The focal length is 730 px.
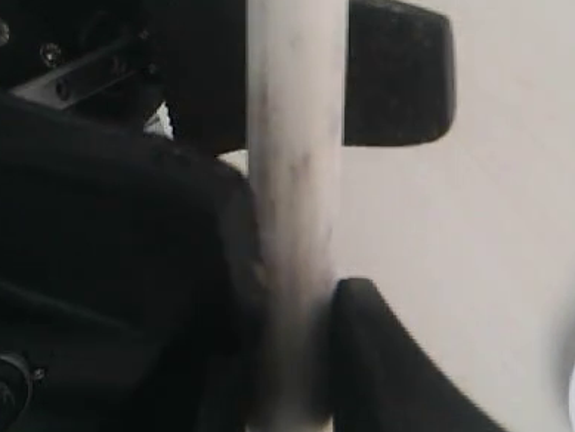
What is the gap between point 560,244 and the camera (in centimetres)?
30.1

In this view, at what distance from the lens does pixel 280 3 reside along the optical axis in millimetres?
88

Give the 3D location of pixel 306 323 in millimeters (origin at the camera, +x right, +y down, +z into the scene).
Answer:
(3, 14, 102)

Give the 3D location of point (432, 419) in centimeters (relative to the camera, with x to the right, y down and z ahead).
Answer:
(1.5, 2.1, 8.0)

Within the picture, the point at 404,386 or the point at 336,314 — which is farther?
the point at 336,314

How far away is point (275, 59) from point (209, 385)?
40 millimetres

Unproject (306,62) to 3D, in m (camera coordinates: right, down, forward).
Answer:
(0.002, -0.019, 0.090)

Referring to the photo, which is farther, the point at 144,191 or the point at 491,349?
the point at 491,349

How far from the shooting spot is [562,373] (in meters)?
0.292

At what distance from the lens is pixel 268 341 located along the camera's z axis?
102 mm

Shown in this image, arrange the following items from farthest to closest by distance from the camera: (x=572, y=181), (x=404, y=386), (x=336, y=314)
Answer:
(x=572, y=181)
(x=336, y=314)
(x=404, y=386)

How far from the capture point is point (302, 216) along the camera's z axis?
0.097 metres

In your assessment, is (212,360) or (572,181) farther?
(572,181)

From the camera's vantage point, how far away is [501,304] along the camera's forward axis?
0.314m

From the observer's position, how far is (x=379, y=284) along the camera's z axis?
35.9 cm

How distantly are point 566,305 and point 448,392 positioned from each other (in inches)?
9.01

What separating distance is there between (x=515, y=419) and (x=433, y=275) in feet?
0.225

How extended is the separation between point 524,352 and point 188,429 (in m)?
0.251

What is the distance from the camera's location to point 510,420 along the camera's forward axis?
11.88 inches

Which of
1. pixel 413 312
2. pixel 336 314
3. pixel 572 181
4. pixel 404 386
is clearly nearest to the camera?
pixel 404 386

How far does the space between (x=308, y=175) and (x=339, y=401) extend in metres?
0.036

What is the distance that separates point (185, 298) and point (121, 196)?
17 millimetres

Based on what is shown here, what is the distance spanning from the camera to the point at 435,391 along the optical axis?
8.6cm
